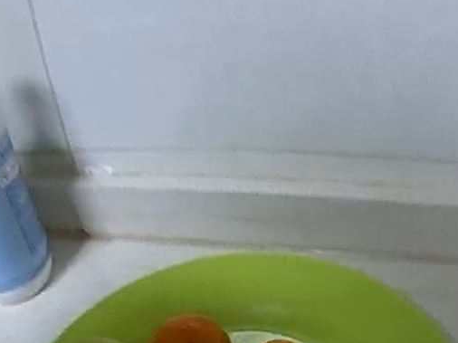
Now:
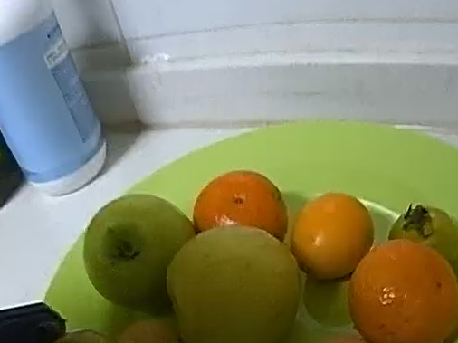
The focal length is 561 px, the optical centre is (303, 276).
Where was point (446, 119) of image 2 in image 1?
[378, 248]
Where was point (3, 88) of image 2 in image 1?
out of view
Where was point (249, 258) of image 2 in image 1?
out of view
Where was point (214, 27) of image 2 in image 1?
[159, 147]
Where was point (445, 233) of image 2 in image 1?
out of view
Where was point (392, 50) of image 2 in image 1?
[330, 181]
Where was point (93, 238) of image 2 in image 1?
out of view
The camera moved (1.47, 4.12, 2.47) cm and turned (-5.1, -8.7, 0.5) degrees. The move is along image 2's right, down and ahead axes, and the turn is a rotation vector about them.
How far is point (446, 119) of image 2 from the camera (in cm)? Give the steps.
Same point in image 1: (378, 248)
Lens distortion: too large to triangulate
Estimated depth ≈ 30.3 cm
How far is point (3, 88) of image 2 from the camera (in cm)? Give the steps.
Same point in image 1: out of view, so can't triangulate
Estimated depth ≈ 27.0 cm
